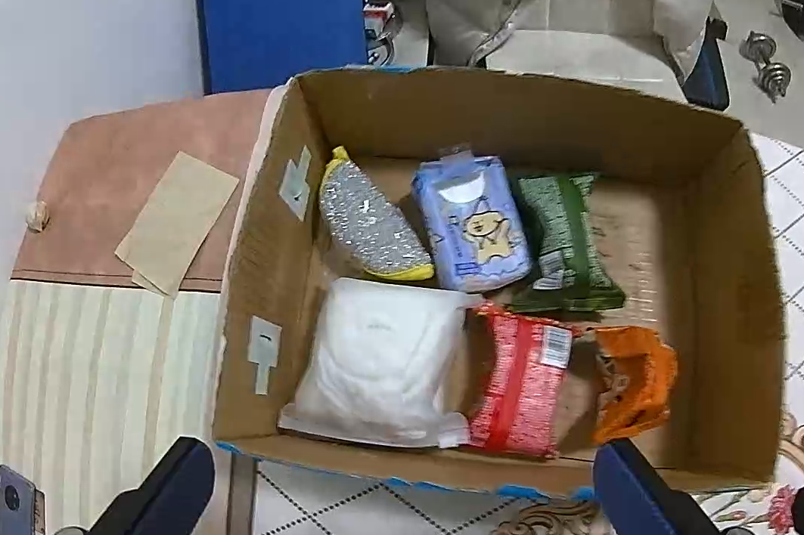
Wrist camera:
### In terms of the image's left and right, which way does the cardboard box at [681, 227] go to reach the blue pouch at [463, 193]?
Left

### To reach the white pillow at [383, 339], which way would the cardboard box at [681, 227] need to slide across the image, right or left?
Left

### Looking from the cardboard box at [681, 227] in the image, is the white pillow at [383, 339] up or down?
Down

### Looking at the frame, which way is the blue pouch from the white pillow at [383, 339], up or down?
Up

